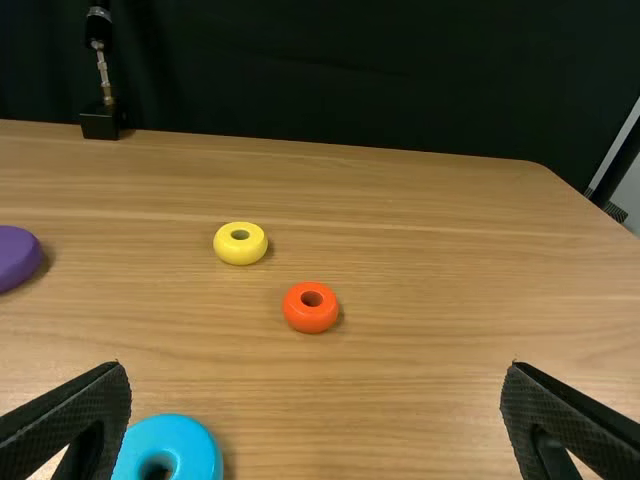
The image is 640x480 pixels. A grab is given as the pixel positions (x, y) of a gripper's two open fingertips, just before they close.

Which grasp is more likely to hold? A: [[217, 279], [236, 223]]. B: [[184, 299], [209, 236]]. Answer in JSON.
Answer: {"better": "A", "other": "slips"}

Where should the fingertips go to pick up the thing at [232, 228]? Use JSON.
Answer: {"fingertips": [[202, 249], [278, 249]]}

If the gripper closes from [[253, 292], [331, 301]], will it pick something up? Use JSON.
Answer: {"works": false, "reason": "slips"}

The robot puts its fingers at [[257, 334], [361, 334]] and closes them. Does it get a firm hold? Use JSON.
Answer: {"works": false, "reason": "slips"}

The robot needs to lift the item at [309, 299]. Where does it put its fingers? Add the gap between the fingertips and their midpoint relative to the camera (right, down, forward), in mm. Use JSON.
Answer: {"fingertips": [[269, 307], [350, 320]], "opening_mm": 64, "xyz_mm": [-3, 57, 306]}

